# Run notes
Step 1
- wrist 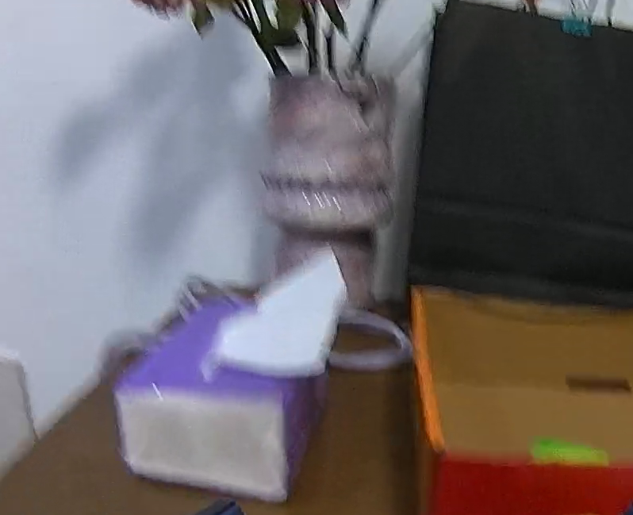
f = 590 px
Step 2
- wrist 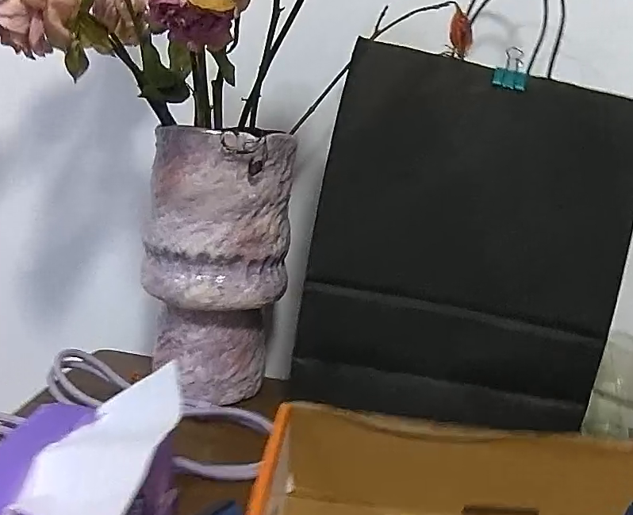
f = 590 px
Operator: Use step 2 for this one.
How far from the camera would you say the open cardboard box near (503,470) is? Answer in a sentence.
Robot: The z-distance from the camera to the open cardboard box near (503,470) is 37.5 centimeters.
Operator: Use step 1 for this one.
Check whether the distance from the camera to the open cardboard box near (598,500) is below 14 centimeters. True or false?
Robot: false
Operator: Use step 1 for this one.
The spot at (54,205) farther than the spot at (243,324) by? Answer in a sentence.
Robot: The camera's distance to the spot at (54,205) is greater than its distance to the spot at (243,324) by 41.3 centimeters.
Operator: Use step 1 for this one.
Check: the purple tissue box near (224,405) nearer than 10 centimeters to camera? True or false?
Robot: false
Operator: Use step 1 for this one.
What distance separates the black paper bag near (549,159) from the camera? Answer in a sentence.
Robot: The black paper bag near (549,159) appears at a camera distance of 51.3 centimeters.
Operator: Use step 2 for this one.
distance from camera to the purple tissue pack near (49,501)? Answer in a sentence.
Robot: Seen from the camera, the purple tissue pack near (49,501) lies at a depth of 23.8 centimeters.
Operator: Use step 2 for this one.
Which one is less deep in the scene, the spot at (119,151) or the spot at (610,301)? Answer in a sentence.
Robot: In the comparison between the spot at (119,151) and the spot at (610,301), the closer to the camera is the spot at (610,301).
